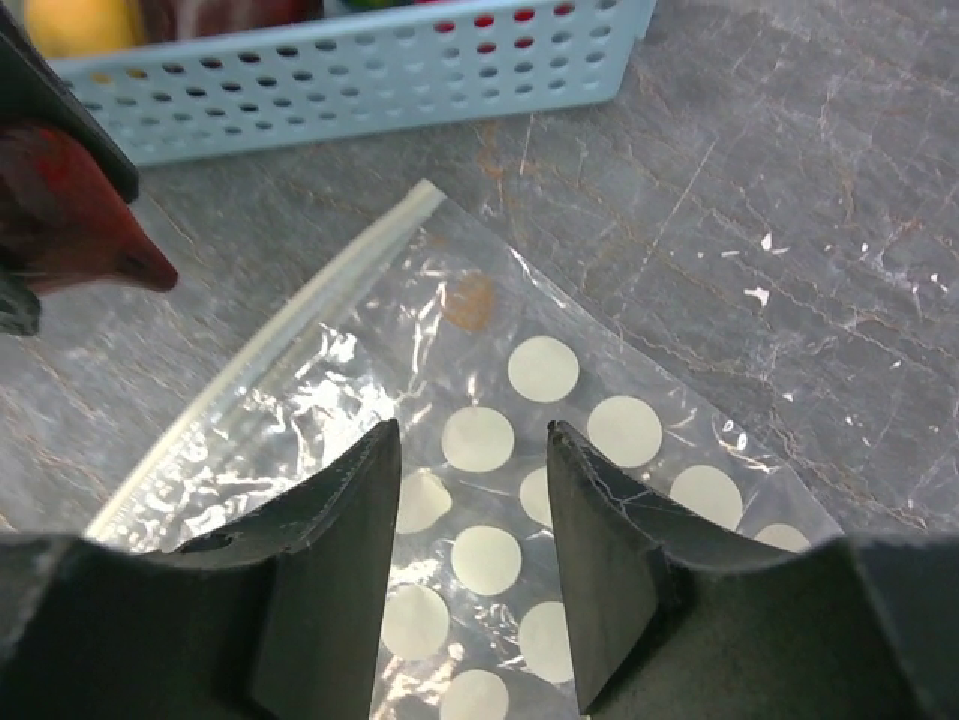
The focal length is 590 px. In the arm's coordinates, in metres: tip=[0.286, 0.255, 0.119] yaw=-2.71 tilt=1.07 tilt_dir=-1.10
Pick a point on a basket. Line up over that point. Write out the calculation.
Basket: at (373, 69)
Where the gripper would land: (488, 443)
Error right in the picture ≈ -0.043 m
Error up in the picture ≈ 0.146 m
Picture right, in the arm's axes = (cos(yaw), sin(yaw)) = (cos(-2.71), sin(-2.71)) = (-0.908, -0.418)
Picture up, in the arm's axes = (-sin(yaw), cos(yaw)) = (0.418, -0.908)
Move = error right * picture right + error up * picture up = -0.043 * (-0.908, -0.418) + 0.146 * (0.418, -0.908) = (0.100, -0.115) m
Target = tip + move = (0.286, 0.255) + (0.100, -0.115) = (0.386, 0.140) m
Length of the move = sqrt(0.100^2 + (-0.115)^2) = 0.152 m
Lined up before moving (within 0.02 m)? 0.152 >= 0.02, so no
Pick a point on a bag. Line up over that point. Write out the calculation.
Bag: at (508, 450)
Where the gripper would land: (488, 443)
Error right in the picture ≈ 0.009 m
Error up in the picture ≈ -0.003 m
Picture right, in the arm's axes = (cos(yaw), sin(yaw)) = (cos(-2.71), sin(-2.71)) = (-0.908, -0.418)
Picture up, in the arm's axes = (-sin(yaw), cos(yaw)) = (0.418, -0.908)
Move = error right * picture right + error up * picture up = 0.009 * (-0.908, -0.418) + (-0.003) * (0.418, -0.908) = (-0.009, -0.001) m
Target = tip + move = (0.286, 0.255) + (-0.009, -0.001) = (0.277, 0.254) m
Length of the move = sqrt((-0.009)^2 + (-0.001)^2) = 0.009 m
Lined up before moving (within 0.02 m)? 0.009 < 0.02, so yes
